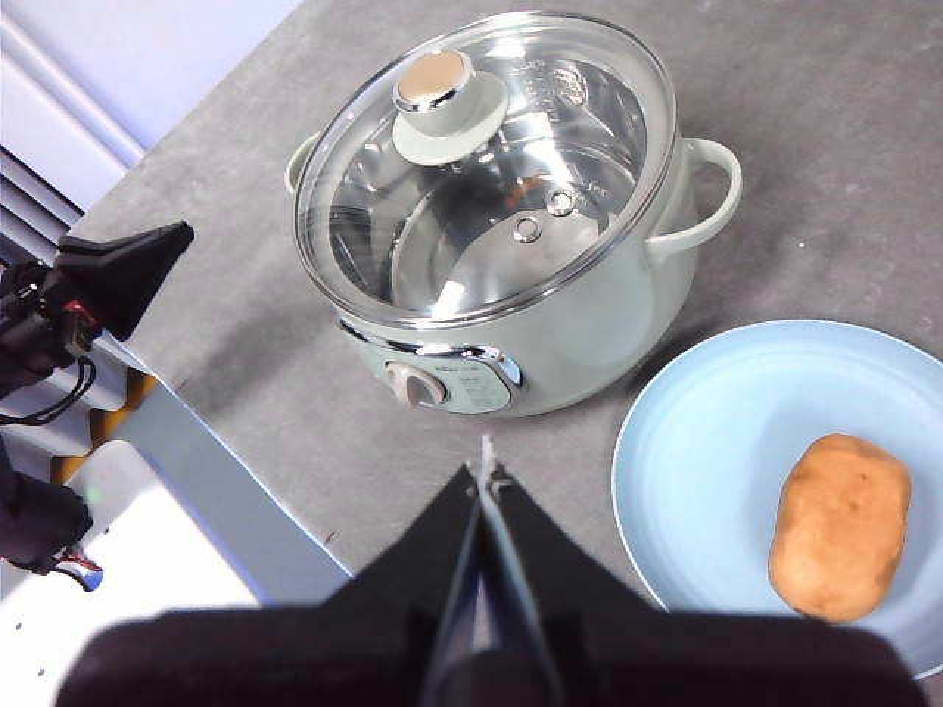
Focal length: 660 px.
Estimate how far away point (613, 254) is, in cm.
33.5
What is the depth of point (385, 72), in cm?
45.5
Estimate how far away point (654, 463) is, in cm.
40.0
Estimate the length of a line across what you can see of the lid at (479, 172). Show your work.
True span: about 22.9 cm
Edge pixels: (315, 282), (654, 56)
Apparent span = sqrt((654 - 315)^2 + (282 - 56)^2) = 407 px
